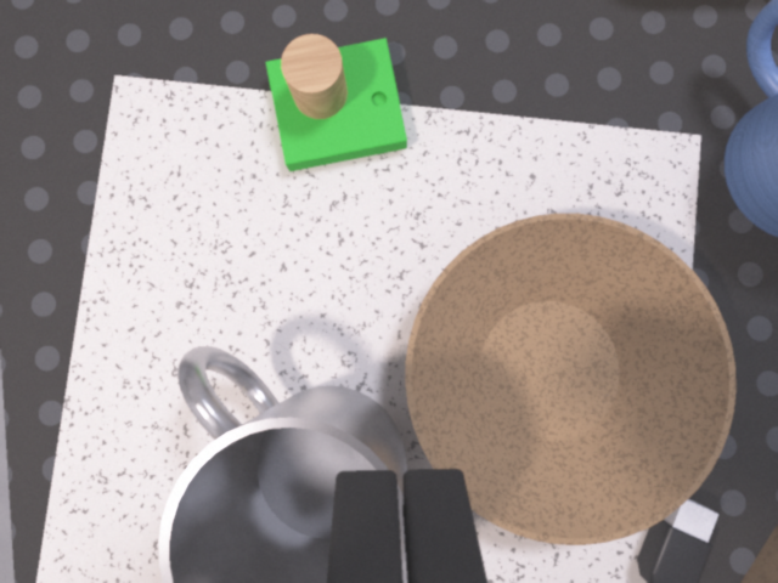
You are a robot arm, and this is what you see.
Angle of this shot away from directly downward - 5 deg
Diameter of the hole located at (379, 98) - 0.8cm
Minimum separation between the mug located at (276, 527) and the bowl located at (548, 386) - 0.8cm
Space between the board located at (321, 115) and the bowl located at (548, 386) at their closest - 6.8cm
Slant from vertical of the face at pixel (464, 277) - 45 deg
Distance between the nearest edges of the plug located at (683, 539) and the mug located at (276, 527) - 12.0cm
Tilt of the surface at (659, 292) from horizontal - 44 deg
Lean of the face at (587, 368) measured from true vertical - 90 deg
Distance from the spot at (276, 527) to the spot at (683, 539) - 19.0cm
